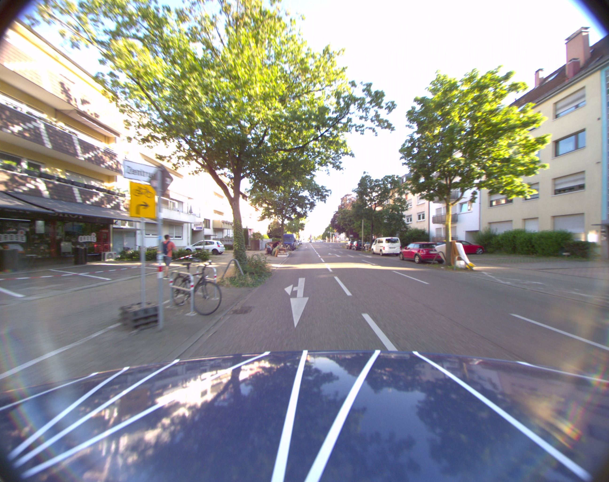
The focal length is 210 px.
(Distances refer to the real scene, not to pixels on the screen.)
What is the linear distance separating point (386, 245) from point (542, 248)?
1066 cm

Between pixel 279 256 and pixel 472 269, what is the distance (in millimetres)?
14472

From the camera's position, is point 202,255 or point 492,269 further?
point 202,255

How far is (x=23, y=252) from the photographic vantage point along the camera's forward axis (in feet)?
34.7

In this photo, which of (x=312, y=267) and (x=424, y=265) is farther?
(x=424, y=265)

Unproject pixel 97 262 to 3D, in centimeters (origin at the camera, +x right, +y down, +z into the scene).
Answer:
(-1402, 126, 1437)

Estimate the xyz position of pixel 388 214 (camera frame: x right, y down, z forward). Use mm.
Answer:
(8456, -2968, 21749)

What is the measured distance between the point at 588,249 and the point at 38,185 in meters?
30.9

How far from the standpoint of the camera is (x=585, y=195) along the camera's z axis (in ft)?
45.5

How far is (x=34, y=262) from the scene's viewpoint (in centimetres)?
1113

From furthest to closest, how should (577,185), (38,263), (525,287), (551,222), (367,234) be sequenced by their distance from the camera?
(367,234) → (551,222) → (577,185) → (38,263) → (525,287)

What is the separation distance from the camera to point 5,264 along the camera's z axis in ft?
30.3

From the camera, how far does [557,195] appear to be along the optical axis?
15.4 meters

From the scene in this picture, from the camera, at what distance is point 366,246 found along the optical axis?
28.7m

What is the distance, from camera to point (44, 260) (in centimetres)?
1118

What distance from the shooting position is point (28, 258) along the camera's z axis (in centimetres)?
1114

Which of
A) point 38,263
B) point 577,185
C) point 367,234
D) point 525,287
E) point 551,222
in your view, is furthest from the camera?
point 367,234

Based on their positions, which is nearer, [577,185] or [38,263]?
[38,263]

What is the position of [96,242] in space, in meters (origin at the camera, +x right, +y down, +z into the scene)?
(-13.93, -0.05, 14.22)

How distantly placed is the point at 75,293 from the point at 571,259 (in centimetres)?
2536

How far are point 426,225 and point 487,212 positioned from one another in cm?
1140

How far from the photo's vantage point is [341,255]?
2137 cm

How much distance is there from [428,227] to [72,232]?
38.9m
